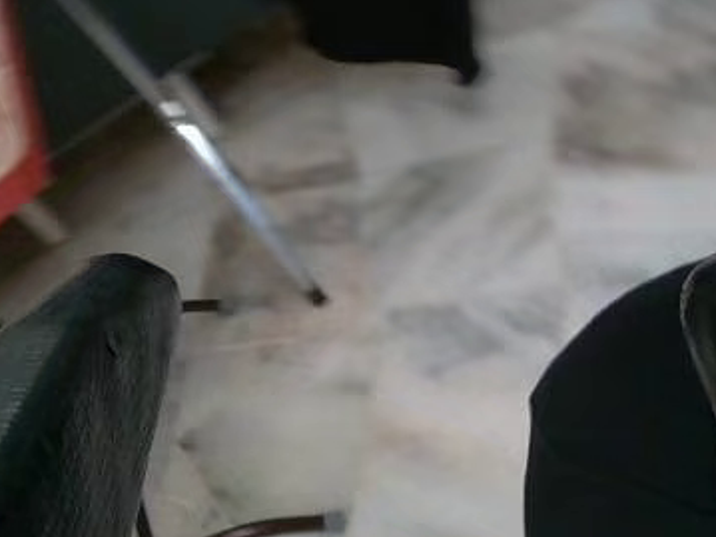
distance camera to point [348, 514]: 98 cm
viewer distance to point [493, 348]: 104 cm
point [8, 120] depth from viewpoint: 42 cm
